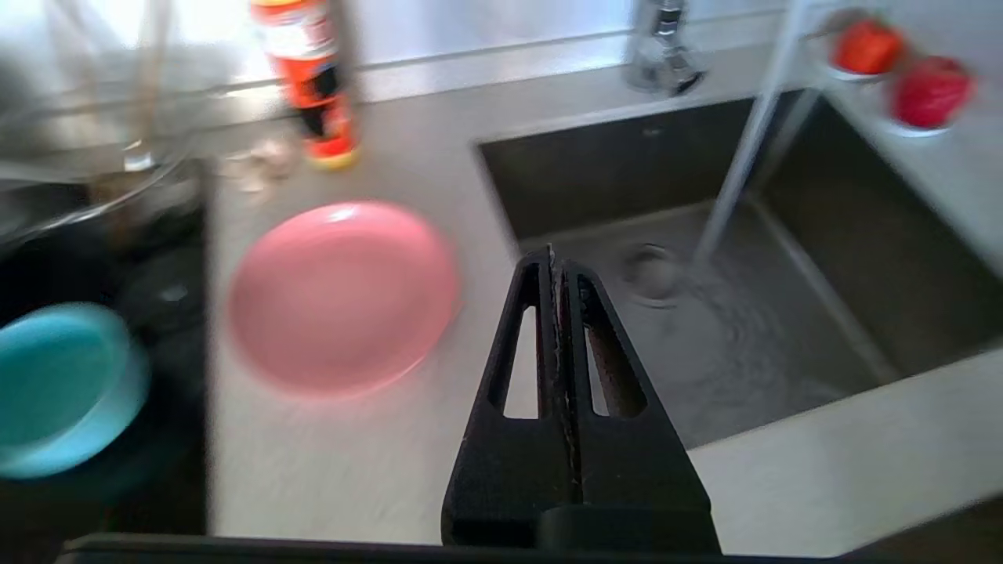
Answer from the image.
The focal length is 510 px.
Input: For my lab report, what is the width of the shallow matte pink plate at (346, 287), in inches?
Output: 7.8 in.
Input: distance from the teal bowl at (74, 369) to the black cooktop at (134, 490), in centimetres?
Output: 12.2 cm.
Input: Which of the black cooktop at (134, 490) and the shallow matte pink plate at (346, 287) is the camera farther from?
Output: The shallow matte pink plate.
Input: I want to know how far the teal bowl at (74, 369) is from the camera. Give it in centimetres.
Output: 42.2 cm.
